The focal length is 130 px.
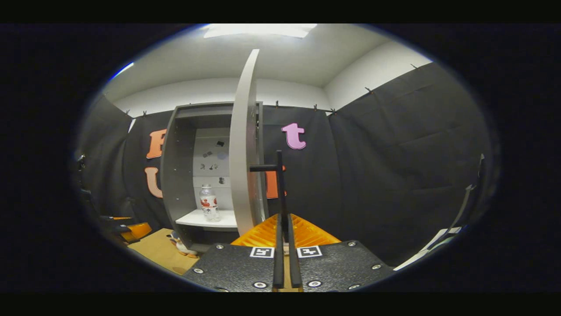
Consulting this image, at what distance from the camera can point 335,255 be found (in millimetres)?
55

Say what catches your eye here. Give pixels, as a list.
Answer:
- penguin plush (180,245)
- door (243,145)
- bottle (209,202)

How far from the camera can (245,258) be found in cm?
5.7
